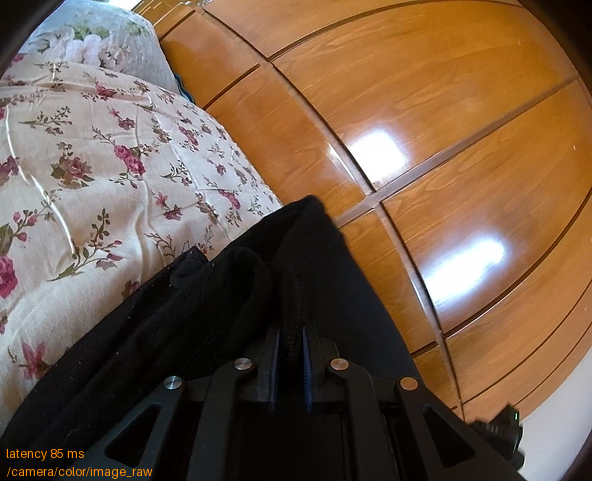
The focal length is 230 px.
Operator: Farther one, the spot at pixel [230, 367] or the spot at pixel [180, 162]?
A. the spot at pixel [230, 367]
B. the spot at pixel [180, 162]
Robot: B
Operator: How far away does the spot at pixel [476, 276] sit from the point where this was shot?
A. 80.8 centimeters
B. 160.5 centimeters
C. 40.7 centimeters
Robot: C
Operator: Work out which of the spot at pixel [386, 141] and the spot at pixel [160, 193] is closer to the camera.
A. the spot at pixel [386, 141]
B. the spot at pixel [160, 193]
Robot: B
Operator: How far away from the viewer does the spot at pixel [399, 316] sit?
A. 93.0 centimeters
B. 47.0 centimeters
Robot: B
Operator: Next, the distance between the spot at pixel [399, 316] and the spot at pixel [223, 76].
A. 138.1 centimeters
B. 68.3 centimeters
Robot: B
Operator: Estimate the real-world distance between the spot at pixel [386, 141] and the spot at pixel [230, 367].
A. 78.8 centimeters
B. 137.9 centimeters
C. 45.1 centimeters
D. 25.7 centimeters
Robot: C
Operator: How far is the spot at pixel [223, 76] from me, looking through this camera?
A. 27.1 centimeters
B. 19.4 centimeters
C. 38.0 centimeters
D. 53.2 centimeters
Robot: C
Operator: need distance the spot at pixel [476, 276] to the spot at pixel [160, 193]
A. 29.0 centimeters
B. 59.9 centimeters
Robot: B
